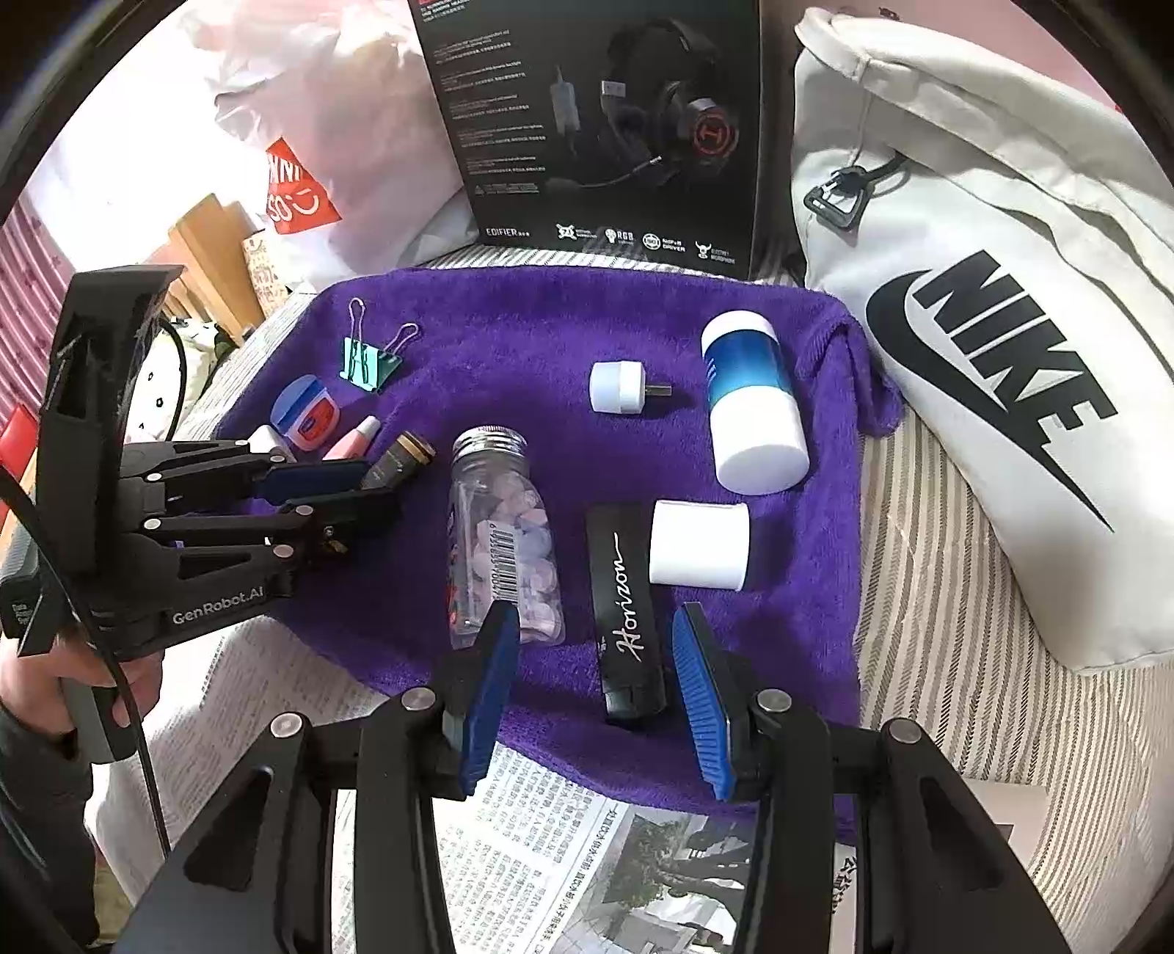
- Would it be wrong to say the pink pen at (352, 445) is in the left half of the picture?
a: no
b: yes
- a
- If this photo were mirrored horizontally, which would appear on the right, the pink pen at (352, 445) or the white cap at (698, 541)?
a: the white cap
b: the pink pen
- b
